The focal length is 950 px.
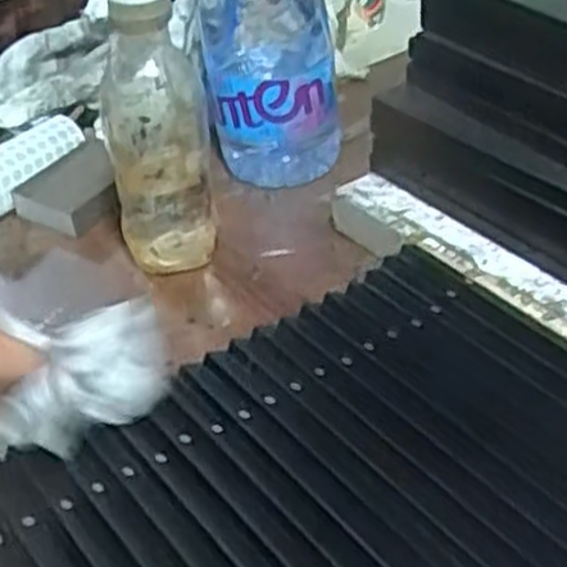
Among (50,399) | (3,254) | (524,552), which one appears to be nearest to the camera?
(524,552)

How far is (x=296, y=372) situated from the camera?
56.3 centimetres

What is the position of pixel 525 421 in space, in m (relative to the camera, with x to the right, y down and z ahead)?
(0.131, 0.075, 0.514)

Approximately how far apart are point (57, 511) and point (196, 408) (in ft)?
0.30

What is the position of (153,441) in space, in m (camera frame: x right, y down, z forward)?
(-0.071, 0.087, 0.527)

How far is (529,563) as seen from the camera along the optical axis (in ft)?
1.48

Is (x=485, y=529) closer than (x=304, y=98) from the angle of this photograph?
Yes

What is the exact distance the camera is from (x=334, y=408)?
539 millimetres

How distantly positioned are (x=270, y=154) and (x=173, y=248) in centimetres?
13.0

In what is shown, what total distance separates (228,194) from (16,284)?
18.1 cm

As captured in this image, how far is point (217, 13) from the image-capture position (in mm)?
735

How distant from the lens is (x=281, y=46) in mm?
736

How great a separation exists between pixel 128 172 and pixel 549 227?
29.1 cm

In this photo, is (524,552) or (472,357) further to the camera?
(472,357)

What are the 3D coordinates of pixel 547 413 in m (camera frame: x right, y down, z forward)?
(0.143, 0.071, 0.514)

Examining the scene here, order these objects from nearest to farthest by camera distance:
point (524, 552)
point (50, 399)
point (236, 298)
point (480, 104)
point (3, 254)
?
point (524, 552)
point (50, 399)
point (480, 104)
point (236, 298)
point (3, 254)

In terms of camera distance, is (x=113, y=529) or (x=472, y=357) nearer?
(x=113, y=529)

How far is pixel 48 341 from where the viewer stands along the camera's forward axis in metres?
0.57

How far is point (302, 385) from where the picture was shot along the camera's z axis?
555mm

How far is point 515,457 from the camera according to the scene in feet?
1.64

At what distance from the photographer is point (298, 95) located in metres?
0.73

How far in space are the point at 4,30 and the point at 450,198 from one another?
0.54 meters

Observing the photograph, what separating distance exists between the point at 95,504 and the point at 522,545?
217mm
